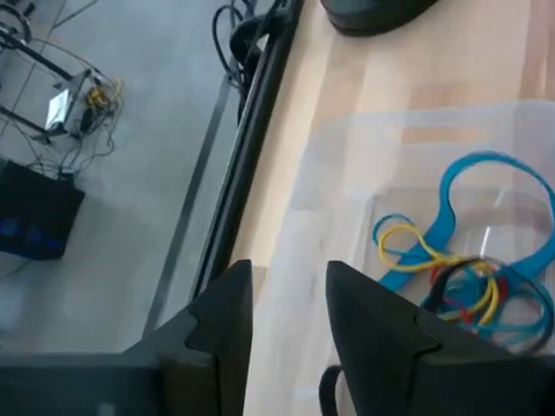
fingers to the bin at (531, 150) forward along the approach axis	135 millimetres
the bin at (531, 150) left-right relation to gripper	right
